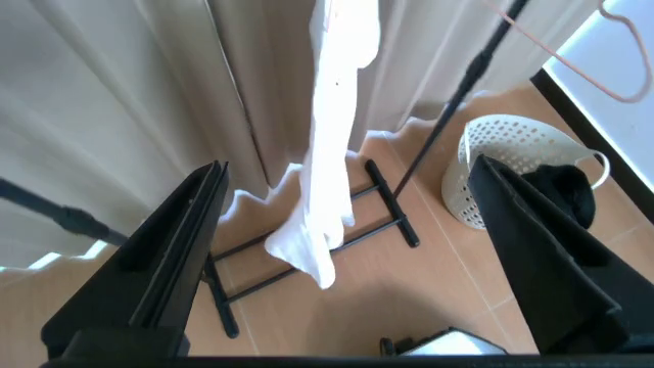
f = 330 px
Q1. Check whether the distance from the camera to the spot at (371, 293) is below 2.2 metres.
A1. Yes.

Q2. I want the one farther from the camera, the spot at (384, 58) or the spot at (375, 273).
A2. spot at (375, 273)

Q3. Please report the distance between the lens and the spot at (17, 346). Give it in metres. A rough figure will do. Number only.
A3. 1.1

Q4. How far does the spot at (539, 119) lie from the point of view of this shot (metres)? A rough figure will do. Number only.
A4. 1.5

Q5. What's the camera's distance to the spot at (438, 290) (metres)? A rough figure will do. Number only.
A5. 1.2

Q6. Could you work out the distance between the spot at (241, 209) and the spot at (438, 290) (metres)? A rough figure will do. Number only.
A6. 0.8

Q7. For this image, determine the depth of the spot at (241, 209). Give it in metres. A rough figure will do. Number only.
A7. 1.4

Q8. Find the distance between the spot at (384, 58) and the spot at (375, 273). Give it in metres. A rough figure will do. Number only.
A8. 0.8

